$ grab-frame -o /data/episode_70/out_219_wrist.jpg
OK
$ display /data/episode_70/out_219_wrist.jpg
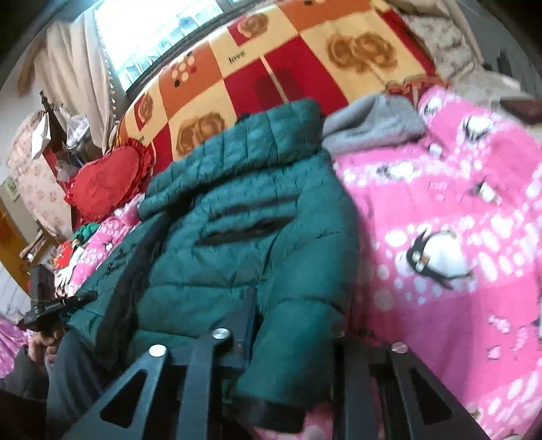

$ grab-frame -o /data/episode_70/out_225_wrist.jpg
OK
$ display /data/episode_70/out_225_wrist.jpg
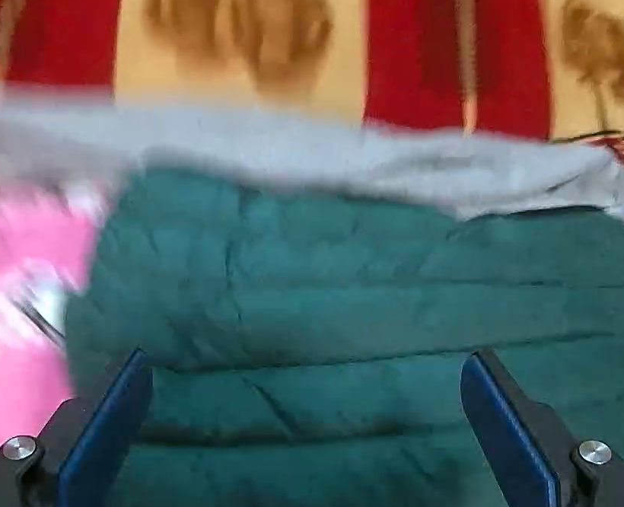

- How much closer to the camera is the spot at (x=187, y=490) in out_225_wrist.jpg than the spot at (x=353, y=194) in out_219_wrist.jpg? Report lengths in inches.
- 2.2 in
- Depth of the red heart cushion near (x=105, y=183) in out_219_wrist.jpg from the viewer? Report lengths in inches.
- approximately 24.6 in
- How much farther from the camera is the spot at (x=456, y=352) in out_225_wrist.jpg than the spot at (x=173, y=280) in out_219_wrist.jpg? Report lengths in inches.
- 1.9 in
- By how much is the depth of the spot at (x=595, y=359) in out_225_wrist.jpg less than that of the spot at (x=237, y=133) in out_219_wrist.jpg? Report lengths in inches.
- 5.6 in
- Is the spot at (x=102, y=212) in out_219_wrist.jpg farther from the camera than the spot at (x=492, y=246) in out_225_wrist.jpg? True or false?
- true
